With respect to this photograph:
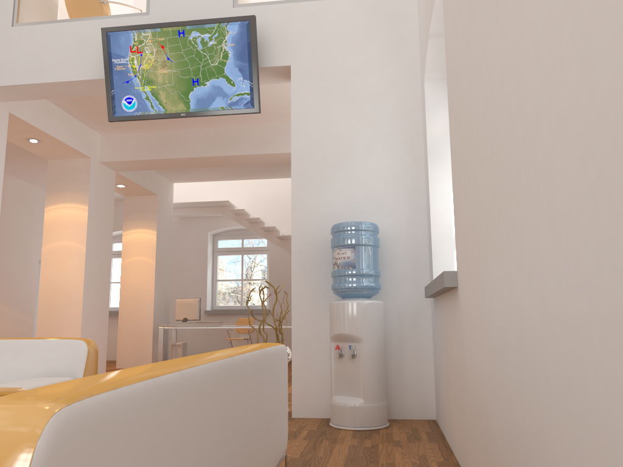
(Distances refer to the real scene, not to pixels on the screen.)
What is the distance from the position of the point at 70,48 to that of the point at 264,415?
14.7 ft

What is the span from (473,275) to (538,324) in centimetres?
94

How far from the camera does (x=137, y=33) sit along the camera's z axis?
4.73 m

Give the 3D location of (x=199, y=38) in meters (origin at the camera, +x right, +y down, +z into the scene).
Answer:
(-0.97, -1.69, 4.67)

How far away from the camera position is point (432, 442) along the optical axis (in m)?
3.35

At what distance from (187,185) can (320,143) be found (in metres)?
7.47

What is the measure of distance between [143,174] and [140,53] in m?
4.47

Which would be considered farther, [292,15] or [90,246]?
[90,246]

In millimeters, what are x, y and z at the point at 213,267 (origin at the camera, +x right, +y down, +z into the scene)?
(-2089, 722, 11540)

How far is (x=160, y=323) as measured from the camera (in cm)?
875

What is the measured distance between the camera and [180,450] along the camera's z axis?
108cm

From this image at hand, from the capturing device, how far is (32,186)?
33.7 ft

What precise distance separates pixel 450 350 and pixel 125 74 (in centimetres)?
363

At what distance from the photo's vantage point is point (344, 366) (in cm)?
392

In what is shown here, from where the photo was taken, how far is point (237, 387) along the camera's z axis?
1560 mm

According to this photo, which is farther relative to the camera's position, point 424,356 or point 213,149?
point 213,149

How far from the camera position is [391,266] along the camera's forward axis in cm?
437

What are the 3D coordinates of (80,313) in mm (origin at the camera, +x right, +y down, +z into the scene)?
(-3019, 1043, 7036)

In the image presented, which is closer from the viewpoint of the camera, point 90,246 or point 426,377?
point 426,377

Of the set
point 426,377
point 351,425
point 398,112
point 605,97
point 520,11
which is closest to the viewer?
point 605,97

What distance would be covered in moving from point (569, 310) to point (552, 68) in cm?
51

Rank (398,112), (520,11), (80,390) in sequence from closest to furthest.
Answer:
(80,390) < (520,11) < (398,112)

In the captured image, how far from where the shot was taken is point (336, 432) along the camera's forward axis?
3.71m
